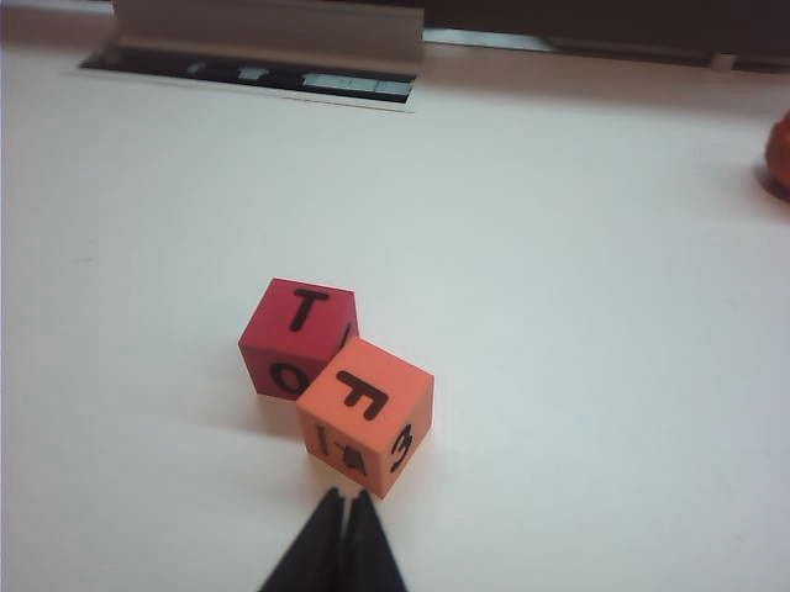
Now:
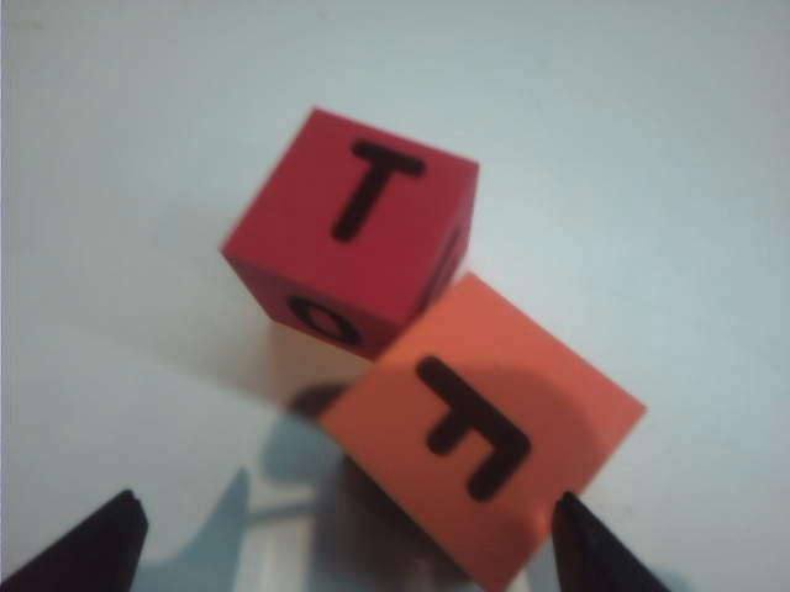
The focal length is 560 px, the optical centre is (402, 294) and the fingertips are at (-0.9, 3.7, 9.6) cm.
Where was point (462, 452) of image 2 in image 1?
[360, 404]
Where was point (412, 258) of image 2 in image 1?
[329, 334]
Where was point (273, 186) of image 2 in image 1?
[259, 312]
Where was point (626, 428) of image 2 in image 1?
[427, 385]
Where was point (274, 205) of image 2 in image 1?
[261, 320]
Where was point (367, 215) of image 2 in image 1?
[305, 319]
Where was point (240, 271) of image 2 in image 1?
[246, 357]
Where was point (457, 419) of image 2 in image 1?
[356, 392]
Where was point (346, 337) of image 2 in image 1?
[299, 383]
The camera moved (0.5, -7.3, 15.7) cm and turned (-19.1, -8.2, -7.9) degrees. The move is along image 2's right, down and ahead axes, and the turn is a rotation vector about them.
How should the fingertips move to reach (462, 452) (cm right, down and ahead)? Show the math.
Match in image 1: (360, 404)
Lens distortion: small
Without the rotation = (360, 404) rotated by (19.1, 8.2, 7.9) degrees = (439, 214)
Shift in y = 214 - 452 = -238 px
Pixels from centre = 214 - 294 = -80 px
Depth = (focal length · move down - pixels from centre · move ahead) / shift = (560 · (-7.3) - (-80) · 15.7) / (-238) = (-4088 - (-1256)) / (-238) = -2832 / (-238) = 11.9 cm
Right of the camera = (x - centre x) · depth / focal length = (462 - 402) · 11.9 / 560 = 1.3 cm
Down from the camera = (y - centre y) · depth / focal length = (452 - 294) · 11.9 / 560 = 3.4 cm
Offset = (right, down, depth) - fingertips = (1.3, 3.4, 11.9) - (-0.9, 3.7, 9.6) = (2.2, -0.3, 2.3) cm
Between the fingers? no
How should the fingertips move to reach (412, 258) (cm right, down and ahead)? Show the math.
Match in image 1: (329, 334)
Lens distortion: small
Without the rotation = (329, 334) rotated by (19.1, 8.2, 7.9) degrees = (417, 139)
Shift in y = 139 - 258 = -119 px
Pixels from centre = 139 - 294 = -155 px
Depth = (focal length · move down - pixels from centre · move ahead) / shift = (560 · (-7.3) - (-155) · 15.7) / (-119) = (-4088 - (-2433.5)) / (-119) = -1654.5 / (-119) = 13.9 cm
Right of the camera = (x - centre x) · depth / focal length = (412 - 402) · 13.9 / 560 = 0.2 cm
Down from the camera = (y - centre y) · depth / focal length = (258 - 294) · 13.9 / 560 = -0.9 cm
Offset = (right, down, depth) - fingertips = (0.2, -0.9, 13.9) - (-0.9, 3.7, 9.6) = (1.1, -4.6, 4.3) cm
Between the fingers? no
